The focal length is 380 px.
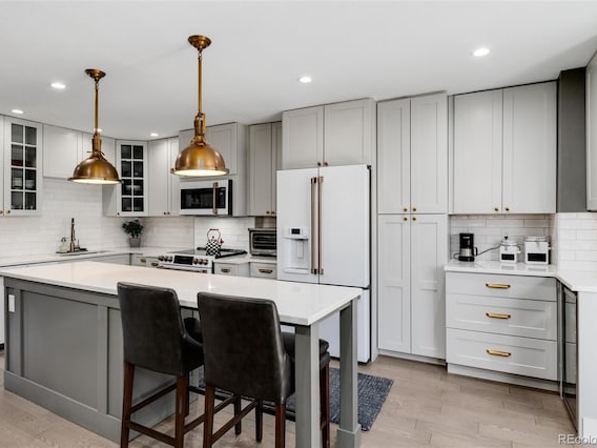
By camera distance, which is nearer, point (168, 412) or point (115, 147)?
point (168, 412)

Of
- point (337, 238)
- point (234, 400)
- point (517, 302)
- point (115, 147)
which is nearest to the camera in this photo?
point (234, 400)

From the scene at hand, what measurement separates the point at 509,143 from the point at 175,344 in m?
3.14

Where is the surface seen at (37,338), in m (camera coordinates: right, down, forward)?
(-1.95, 0.85, 2.82)

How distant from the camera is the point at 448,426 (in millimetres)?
2546

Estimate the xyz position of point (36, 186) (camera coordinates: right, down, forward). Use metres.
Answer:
(-3.12, -0.44, 4.50)

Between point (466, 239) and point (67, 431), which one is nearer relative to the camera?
point (67, 431)

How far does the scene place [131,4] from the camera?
80.0 inches

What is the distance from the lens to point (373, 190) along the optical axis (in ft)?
12.2

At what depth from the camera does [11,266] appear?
3.98 meters

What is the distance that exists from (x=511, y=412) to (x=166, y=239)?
4781 millimetres

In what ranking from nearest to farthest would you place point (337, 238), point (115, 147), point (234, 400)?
point (234, 400) < point (337, 238) < point (115, 147)

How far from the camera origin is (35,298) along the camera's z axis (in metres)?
2.82

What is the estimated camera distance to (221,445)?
2.31 metres

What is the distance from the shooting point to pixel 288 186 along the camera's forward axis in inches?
152

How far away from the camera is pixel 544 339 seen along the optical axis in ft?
9.83

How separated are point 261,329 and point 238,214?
302 cm

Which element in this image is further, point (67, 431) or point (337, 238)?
point (337, 238)

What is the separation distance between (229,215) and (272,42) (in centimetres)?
250

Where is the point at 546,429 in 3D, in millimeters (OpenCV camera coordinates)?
(1598, 1329, 2517)

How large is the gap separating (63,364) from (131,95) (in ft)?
7.65

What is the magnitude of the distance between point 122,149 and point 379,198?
12.4 ft

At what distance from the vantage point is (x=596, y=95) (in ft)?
9.01
